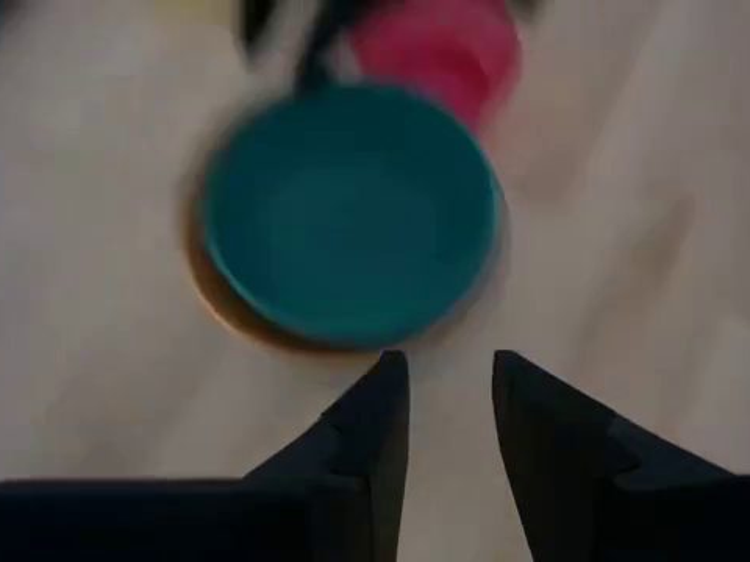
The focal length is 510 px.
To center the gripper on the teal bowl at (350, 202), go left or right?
left
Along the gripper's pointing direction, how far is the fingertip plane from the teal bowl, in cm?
21.3
